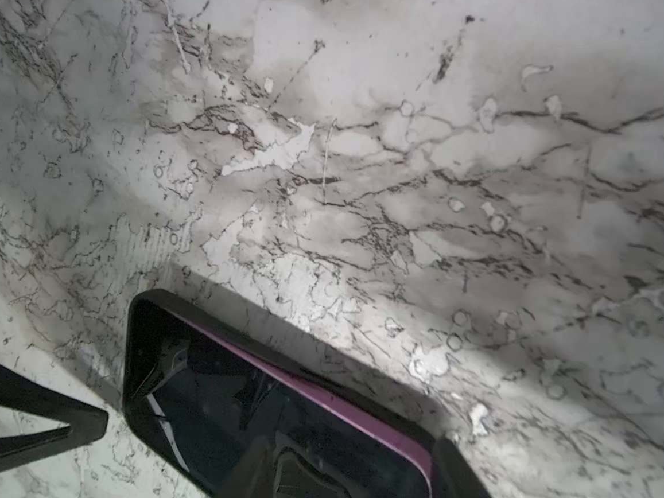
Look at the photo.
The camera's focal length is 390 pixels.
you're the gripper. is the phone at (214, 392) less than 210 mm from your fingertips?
Yes

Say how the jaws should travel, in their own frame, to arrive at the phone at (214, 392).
57 mm to the left, 38 mm down, 57 mm forward

